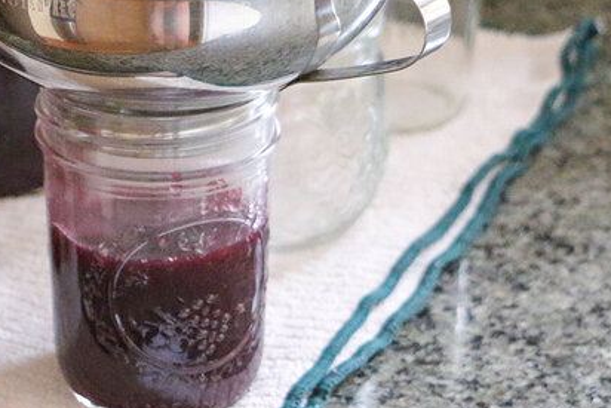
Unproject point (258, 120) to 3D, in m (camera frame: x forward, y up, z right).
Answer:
(0.71, 0.04, -0.02)

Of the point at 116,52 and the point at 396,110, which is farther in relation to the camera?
the point at 396,110

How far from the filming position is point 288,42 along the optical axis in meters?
0.63

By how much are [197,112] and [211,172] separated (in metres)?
0.03

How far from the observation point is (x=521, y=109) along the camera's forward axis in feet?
3.37

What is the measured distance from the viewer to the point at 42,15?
0.62m

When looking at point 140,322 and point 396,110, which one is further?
point 396,110

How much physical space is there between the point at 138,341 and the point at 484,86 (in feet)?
1.35

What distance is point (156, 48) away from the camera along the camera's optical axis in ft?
2.02

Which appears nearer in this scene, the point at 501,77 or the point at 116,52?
the point at 116,52

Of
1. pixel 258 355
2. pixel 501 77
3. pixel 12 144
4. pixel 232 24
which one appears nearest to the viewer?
pixel 232 24

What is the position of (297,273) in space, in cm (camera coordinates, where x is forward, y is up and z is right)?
(84, -3, 0)

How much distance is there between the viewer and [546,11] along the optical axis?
117 centimetres

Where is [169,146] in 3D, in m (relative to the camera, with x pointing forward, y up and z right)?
(0.69, 0.02, -0.06)

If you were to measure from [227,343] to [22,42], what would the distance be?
0.17 metres

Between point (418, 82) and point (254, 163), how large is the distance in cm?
33

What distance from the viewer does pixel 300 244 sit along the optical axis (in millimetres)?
867

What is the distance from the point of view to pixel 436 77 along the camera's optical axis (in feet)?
3.37

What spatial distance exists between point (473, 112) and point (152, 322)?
0.37 metres

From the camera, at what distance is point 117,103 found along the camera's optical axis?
0.68 metres

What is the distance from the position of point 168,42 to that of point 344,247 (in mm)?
277

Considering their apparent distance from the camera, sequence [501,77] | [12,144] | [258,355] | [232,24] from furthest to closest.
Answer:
[501,77] → [12,144] → [258,355] → [232,24]

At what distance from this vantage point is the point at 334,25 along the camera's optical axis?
0.64 metres
